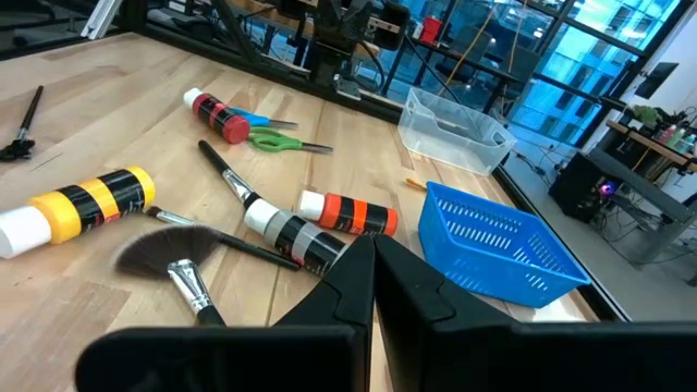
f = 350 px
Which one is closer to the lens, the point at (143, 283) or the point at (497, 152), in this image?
The point at (143, 283).
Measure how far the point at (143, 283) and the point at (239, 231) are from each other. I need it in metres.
Approx. 0.090 m.
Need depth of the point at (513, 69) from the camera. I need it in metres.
Approx. 4.107 m.
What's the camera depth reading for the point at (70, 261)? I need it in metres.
Approx. 0.229 m.
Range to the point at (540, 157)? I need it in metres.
Approx. 4.181 m.
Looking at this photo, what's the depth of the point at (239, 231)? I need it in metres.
Approx. 0.310 m.
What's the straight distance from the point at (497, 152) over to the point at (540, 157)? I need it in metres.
Approx. 4.104 m.
